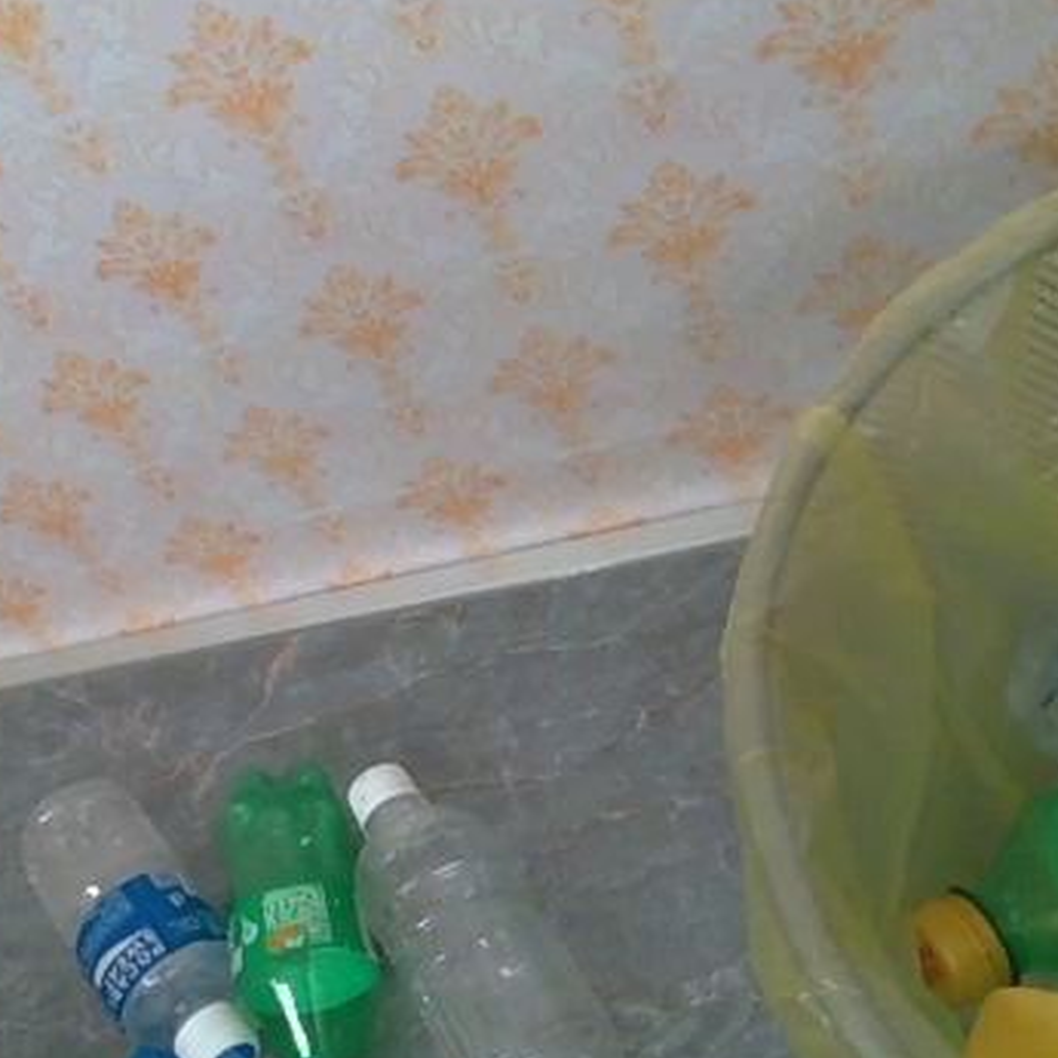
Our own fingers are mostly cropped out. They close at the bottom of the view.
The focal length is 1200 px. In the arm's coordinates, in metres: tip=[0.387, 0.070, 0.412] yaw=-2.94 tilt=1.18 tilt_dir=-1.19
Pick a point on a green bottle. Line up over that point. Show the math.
Green bottle: pixel (289, 841)
Where the gripper would land: below the picture
Gap right in the picture ~ -0.179 m
Gap up in the picture ~ 0.220 m
Picture right, in the arm's axes = (cos(yaw), sin(yaw)) = (cos(-2.94), sin(-2.94)) = (-0.980, -0.200)
Picture up, in the arm's axes = (-sin(yaw), cos(yaw)) = (0.200, -0.980)
Move = gap right * picture right + gap up * picture up = -0.179 * (-0.980, -0.200) + 0.220 * (0.200, -0.980) = (0.219, -0.180) m
New position = tip + move = (0.387, 0.070) + (0.219, -0.180) = (0.606, -0.110) m
Length of the move = sqrt(0.219**2 + (-0.180)**2) = 0.283 m
Lined up before moving (within 0.02 m)? 0.283 >= 0.02, so no
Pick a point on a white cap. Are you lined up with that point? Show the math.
White cap: pixel (213, 1041)
Where the gripper would land: below the picture
Gap right in the picture ~ -0.216 m
Gap up in the picture ~ 0.142 m
Picture right, in the arm's axes = (cos(yaw), sin(yaw)) = (cos(-2.94), sin(-2.94)) = (-0.980, -0.200)
Picture up, in the arm's axes = (-sin(yaw), cos(yaw)) = (0.200, -0.980)
Move = gap right * picture right + gap up * picture up = -0.216 * (-0.980, -0.200) + 0.142 * (0.200, -0.980) = (0.240, -0.096) m
New position = tip + move = (0.387, 0.070) + (0.240, -0.096) = (0.627, -0.026) m
Length of the move = sqrt(0.240**2 + (-0.096)**2) = 0.258 m
Lined up (within 0.02 m)? 0.258 >= 0.02, so no
